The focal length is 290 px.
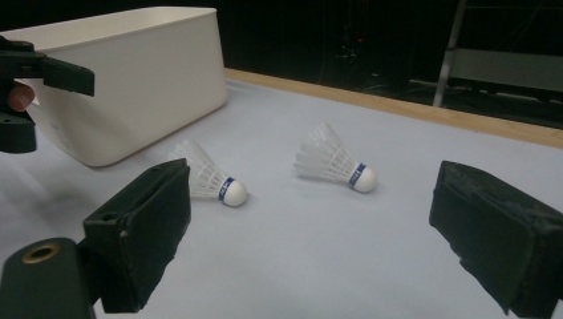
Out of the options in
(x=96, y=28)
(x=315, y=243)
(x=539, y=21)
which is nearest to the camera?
(x=315, y=243)

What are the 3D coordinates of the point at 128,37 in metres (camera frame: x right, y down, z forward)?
(-0.169, -0.134, 0.317)

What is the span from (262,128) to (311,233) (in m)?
0.206

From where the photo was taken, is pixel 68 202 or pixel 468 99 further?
pixel 468 99

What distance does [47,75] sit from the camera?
0.810ft

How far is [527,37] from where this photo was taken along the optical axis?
1.398m

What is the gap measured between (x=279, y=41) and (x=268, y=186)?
1447mm

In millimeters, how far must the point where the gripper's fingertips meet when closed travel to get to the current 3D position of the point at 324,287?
138

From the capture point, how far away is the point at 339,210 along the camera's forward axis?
0.913ft

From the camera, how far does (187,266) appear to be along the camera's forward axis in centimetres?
23.7

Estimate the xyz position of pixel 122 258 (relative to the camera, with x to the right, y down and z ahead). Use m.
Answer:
(-0.035, 0.022, 0.063)

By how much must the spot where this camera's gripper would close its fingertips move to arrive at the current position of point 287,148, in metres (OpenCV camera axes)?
(-0.001, -0.021, 0.262)

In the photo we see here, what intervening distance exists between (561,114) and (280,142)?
2031mm

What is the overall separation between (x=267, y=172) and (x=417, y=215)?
16.3 centimetres

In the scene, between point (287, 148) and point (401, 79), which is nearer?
point (287, 148)

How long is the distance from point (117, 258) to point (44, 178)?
0.386m

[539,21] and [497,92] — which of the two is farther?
[497,92]

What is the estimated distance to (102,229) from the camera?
0.061m

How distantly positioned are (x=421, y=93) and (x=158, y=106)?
1.907m

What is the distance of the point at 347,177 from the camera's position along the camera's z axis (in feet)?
0.957

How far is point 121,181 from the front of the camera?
337 mm

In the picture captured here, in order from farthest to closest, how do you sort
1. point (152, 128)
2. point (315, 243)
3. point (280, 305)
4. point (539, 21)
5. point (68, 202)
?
point (539, 21) → point (152, 128) → point (68, 202) → point (315, 243) → point (280, 305)

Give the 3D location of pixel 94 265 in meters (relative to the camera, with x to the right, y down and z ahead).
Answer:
(-0.042, 0.024, 0.064)

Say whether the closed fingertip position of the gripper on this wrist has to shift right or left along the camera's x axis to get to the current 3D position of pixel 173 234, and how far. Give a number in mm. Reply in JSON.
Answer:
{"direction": "left", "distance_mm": 40}

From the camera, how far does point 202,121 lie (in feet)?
1.486

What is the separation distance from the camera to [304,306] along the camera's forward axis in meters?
0.204

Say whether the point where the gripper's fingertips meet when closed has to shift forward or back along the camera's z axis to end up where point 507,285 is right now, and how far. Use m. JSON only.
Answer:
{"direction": "back", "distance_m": 0.048}
